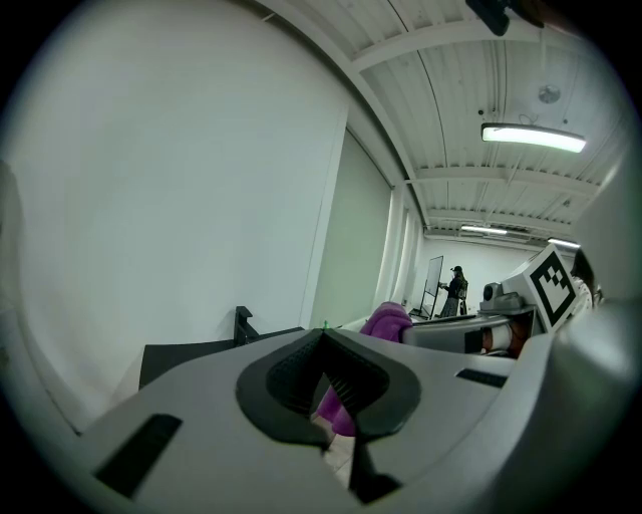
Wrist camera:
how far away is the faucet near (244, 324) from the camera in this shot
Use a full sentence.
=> The faucet near (244, 324) appears at a camera distance of 0.57 m.
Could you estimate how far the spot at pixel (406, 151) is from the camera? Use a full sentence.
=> The spot at pixel (406, 151) has a depth from the camera of 1.92 m.
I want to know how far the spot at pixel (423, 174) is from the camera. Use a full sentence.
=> In this image, the depth of the spot at pixel (423, 174) is roughly 2.21 m.
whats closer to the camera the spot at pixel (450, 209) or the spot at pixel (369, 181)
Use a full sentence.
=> Between the spot at pixel (450, 209) and the spot at pixel (369, 181), the lens is nearest to the spot at pixel (369, 181).
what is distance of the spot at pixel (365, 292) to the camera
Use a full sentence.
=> The z-distance from the camera to the spot at pixel (365, 292) is 2.10 m.
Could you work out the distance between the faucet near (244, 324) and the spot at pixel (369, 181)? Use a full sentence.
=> The distance of the faucet near (244, 324) from the spot at pixel (369, 181) is about 2.04 m.
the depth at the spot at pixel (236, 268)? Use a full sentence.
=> The range from the camera to the spot at pixel (236, 268) is 0.61 m.
